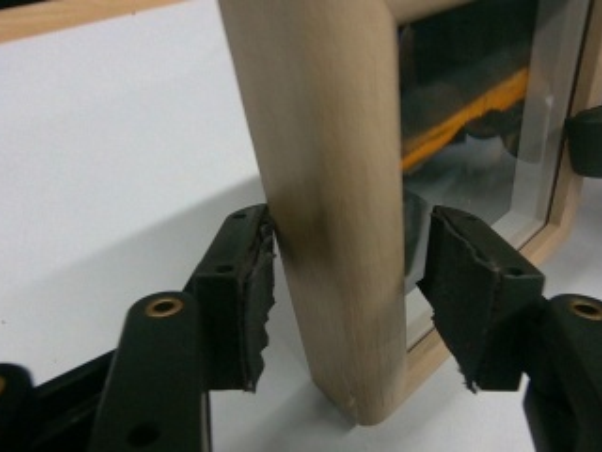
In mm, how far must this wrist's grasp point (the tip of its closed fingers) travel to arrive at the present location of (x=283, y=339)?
47

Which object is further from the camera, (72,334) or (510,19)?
(72,334)

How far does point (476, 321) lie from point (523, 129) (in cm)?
8.4

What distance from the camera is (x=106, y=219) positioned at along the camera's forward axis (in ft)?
0.563

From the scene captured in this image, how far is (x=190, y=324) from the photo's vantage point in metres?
0.062

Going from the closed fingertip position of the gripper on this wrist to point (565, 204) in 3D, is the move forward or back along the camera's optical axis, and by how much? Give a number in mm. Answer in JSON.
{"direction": "forward", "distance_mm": 29}

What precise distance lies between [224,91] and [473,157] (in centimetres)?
16.5

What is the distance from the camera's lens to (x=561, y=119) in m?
0.132

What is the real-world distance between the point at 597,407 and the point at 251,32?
0.234 feet

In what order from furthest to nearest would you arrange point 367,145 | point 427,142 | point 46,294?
point 46,294 > point 427,142 > point 367,145

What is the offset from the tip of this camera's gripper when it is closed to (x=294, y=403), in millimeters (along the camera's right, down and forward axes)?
(-15, 49, 16)

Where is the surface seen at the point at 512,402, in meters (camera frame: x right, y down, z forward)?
(0.070, 0.058, 0.133)

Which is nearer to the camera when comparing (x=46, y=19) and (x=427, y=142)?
(x=427, y=142)

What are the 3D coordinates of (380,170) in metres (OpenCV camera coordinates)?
(0.013, -0.009, 0.067)

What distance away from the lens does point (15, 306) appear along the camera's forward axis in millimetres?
145

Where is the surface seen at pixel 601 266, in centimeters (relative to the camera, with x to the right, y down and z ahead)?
(12.9, 1.7, 17.1)

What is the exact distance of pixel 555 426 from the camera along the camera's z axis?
6.3 centimetres

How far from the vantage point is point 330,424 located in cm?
12.6

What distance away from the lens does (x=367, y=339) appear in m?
0.086

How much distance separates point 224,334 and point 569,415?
0.057 m

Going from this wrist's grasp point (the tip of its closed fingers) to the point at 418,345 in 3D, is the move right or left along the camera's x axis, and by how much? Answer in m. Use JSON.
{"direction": "right", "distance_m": 0.019}

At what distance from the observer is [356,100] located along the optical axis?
61mm

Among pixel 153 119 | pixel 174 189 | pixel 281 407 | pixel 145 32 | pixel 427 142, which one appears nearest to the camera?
pixel 427 142

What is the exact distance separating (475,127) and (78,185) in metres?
0.164

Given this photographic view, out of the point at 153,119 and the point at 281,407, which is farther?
the point at 153,119

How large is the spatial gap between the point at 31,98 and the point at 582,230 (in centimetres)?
28.5

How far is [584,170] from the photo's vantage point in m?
0.129
